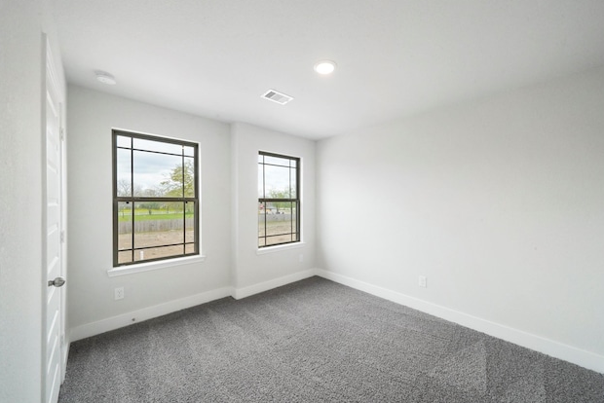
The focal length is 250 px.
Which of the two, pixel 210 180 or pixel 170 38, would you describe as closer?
pixel 170 38

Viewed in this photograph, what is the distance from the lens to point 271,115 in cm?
324

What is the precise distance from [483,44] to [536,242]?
1.86 metres

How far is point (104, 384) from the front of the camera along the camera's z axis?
6.21ft

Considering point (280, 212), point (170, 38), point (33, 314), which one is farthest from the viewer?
point (280, 212)

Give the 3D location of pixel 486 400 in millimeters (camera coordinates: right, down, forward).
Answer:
(1305, 1406, 1776)

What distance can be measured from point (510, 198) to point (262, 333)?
287 centimetres

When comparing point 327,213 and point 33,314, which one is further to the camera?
point 327,213

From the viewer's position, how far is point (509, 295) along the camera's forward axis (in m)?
2.51

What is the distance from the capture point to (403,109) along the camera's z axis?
303 cm

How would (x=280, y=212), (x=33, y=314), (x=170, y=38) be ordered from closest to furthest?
(x=33, y=314) → (x=170, y=38) → (x=280, y=212)

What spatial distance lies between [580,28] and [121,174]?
407cm

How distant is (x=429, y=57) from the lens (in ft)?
6.40

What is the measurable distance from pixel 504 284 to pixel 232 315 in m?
2.95

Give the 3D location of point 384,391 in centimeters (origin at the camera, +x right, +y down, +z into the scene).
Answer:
(60, 139, 185)

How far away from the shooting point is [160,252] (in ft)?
10.1

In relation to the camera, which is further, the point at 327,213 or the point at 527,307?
the point at 327,213

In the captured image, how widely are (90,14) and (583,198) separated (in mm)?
3909

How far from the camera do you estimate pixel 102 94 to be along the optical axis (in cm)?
259

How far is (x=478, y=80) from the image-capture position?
90.4 inches

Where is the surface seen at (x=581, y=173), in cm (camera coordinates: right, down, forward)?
(240, -24, 215)

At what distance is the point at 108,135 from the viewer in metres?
2.63

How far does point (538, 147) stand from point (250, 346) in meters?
3.30
